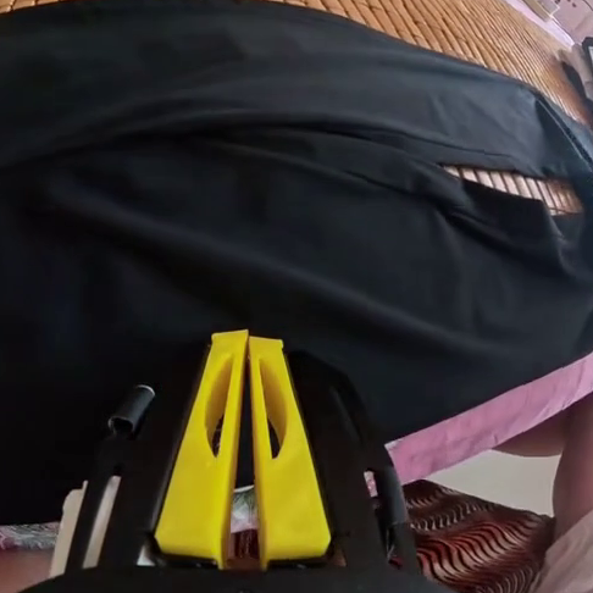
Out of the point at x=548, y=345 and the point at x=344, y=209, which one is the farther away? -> The point at x=548, y=345
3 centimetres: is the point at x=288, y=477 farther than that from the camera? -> Yes
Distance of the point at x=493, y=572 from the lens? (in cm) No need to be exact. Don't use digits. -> Twenty-eight centimetres
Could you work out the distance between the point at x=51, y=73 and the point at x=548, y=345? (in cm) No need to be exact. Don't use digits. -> Forty-eight centimetres
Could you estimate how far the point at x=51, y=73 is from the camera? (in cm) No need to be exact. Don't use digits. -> Eighteen centimetres
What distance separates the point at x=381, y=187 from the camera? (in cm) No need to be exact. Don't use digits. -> Twenty-four centimetres
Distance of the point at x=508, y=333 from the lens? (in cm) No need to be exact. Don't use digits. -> Twenty-six centimetres
